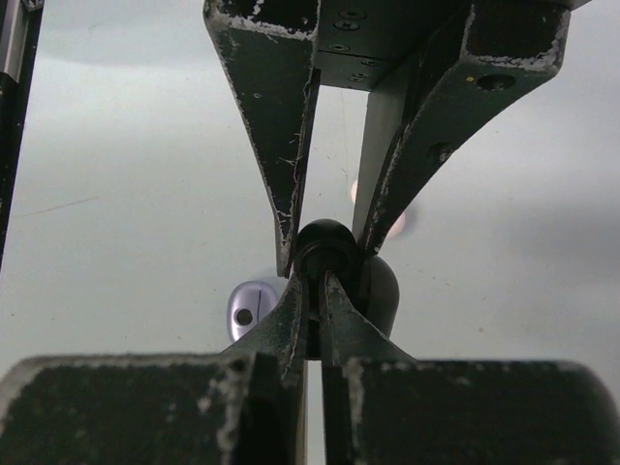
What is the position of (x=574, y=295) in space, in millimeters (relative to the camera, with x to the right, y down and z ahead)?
(285, 68, 440)

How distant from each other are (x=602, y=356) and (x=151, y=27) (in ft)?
1.904

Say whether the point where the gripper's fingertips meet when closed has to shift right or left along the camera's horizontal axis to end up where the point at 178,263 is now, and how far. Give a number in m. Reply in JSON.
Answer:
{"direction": "left", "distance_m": 0.124}

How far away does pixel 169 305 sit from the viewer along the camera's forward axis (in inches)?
15.10

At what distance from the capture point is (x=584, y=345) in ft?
1.418

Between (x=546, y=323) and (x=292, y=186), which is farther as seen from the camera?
(x=546, y=323)

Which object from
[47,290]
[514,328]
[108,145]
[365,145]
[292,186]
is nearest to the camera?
[292,186]

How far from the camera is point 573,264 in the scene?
44.5 centimetres

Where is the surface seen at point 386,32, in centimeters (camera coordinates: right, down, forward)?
(1.9, -5.0, 10.3)

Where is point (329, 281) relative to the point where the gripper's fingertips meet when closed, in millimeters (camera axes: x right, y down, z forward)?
(4, -2, -18)

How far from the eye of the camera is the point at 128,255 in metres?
0.385

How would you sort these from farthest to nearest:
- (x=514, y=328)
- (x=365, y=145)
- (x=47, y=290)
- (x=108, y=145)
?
(x=514, y=328)
(x=108, y=145)
(x=47, y=290)
(x=365, y=145)

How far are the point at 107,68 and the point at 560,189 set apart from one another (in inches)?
19.44

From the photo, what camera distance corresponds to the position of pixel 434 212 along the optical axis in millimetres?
433

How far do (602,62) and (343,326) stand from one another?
22.63 inches

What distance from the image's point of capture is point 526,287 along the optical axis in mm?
434

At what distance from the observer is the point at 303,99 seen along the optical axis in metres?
0.101

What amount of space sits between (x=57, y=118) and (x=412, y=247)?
1.199 ft

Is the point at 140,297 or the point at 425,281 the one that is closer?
the point at 140,297

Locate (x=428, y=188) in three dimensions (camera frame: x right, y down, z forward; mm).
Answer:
(125, -46, 436)

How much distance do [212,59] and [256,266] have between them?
0.216m

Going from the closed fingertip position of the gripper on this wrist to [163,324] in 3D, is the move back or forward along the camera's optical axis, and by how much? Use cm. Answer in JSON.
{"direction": "forward", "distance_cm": 23.1}

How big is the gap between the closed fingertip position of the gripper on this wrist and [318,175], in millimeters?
281

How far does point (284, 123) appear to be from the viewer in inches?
4.34

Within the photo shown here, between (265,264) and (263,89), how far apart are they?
12.28 inches

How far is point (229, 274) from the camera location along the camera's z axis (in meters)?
0.395
